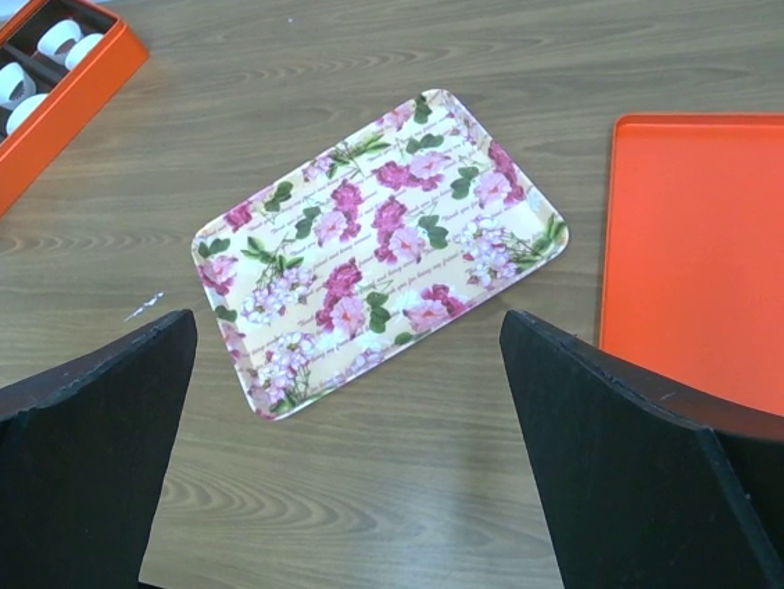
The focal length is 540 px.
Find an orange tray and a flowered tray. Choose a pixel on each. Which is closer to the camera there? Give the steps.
Orange tray: pixel (693, 293), depth ~ 39.5 cm
Flowered tray: pixel (412, 221), depth ~ 48.6 cm
Comparison: 39.5 < 48.6
Closer: orange tray
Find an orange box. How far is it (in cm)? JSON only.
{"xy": [21, 154], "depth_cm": 64.6}
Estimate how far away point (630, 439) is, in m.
0.09
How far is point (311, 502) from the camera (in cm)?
41.6
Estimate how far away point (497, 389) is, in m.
0.41
